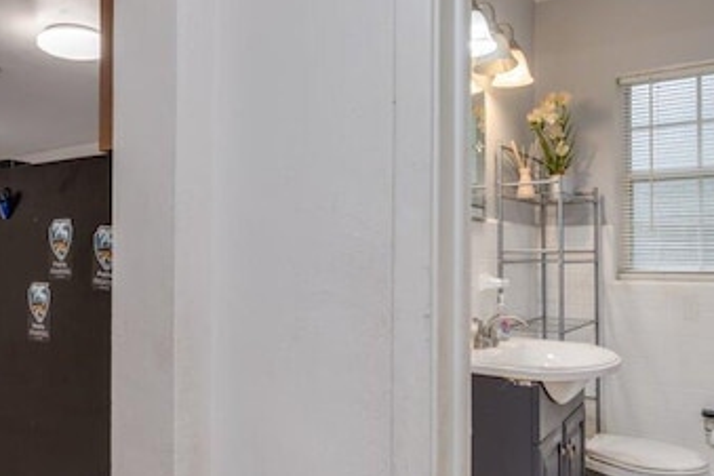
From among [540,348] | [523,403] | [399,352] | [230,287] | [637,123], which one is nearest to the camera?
[399,352]

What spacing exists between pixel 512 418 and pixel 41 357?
1.35 m

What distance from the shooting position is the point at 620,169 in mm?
3135

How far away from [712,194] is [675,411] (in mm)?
1033

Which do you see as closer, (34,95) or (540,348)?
(540,348)

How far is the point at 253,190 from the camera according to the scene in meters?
1.00

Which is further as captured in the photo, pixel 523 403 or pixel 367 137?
pixel 523 403

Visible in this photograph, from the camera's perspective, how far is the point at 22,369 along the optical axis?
1.30 metres

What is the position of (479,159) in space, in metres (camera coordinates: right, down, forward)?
(0.50, -0.33, 2.60)

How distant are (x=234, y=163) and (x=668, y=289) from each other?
2.60 metres

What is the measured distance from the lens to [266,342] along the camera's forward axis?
97cm

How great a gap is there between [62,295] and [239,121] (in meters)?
0.59

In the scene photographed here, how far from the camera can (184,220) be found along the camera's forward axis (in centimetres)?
99

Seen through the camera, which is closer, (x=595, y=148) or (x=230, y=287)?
(x=230, y=287)

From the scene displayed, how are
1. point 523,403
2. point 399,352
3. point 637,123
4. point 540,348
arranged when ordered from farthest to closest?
1. point 637,123
2. point 540,348
3. point 523,403
4. point 399,352

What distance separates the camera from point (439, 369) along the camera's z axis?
83cm

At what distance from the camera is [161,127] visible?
3.29 feet

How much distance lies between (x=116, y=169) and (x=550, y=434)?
1.55 m

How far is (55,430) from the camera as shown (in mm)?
1238

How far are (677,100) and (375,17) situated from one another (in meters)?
2.70

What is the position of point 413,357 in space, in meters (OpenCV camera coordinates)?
(0.07, 0.17, 0.84)

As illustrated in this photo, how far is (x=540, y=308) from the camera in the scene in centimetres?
310

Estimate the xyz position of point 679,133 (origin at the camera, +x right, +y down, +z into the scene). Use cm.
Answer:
(154, -50, 308)
